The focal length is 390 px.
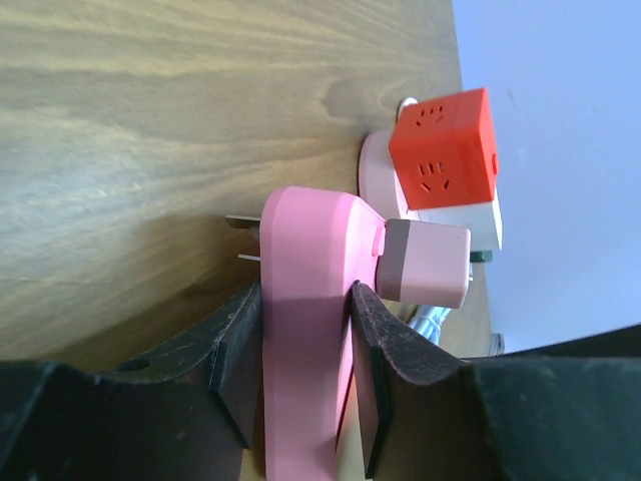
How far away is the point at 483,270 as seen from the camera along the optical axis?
77.1 cm

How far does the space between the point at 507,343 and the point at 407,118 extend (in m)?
0.734

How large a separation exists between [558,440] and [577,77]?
79.6 cm

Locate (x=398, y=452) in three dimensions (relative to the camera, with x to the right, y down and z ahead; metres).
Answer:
(0.013, 0.036, 0.067)

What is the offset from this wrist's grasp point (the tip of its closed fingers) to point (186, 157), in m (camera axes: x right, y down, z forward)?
(-0.047, -0.050, 0.002)

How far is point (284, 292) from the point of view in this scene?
13.3cm

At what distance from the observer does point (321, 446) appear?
0.500 feet

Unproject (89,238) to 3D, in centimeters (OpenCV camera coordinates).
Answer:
(-7.0, -0.2, 11.7)

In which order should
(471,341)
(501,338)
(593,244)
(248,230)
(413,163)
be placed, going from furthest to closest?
1. (501,338)
2. (593,244)
3. (471,341)
4. (413,163)
5. (248,230)

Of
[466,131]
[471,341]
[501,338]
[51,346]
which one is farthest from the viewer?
[501,338]

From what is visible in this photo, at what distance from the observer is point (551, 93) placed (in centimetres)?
66.9

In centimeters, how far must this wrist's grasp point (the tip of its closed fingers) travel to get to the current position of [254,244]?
4.6

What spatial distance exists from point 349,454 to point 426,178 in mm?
177

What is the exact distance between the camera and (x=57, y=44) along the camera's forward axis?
0.113 meters

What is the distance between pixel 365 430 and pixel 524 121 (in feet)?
2.444

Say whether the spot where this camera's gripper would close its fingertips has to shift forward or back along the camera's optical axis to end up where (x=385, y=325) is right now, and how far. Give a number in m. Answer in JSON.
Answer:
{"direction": "back", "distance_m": 0.051}

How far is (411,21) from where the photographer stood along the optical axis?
1.433ft

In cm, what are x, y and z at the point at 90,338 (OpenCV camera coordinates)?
(-6.9, 2.7, 11.5)

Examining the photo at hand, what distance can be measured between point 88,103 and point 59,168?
0.023m

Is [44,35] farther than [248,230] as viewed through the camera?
No

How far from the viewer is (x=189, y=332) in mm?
94

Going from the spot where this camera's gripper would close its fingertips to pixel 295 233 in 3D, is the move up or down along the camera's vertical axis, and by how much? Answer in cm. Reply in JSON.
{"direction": "up", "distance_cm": 2.0}

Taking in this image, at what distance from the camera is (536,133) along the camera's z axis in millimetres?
696

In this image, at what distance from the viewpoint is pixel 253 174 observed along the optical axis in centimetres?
18.6

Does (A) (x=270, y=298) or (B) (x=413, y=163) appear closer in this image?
(A) (x=270, y=298)

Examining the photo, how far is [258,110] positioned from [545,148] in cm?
67.2

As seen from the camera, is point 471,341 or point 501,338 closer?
point 471,341
